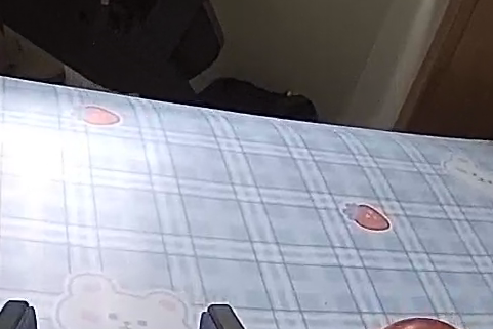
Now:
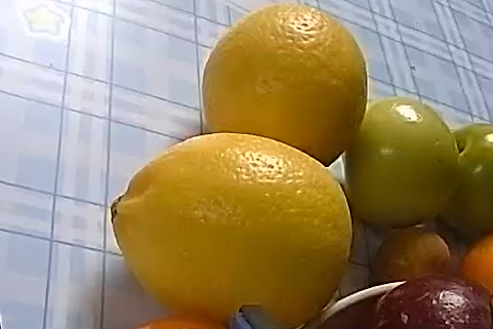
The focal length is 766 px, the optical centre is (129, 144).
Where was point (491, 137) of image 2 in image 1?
out of view
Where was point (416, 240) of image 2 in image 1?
out of view
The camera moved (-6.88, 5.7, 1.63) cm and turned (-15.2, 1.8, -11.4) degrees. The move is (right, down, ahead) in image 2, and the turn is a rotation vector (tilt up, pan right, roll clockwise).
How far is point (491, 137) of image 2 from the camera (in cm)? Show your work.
In image 1: out of view, so can't triangulate
Estimated depth ≈ 26.7 cm
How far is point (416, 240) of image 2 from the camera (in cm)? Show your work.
In image 1: out of view, so can't triangulate
Estimated depth ≈ 24.1 cm
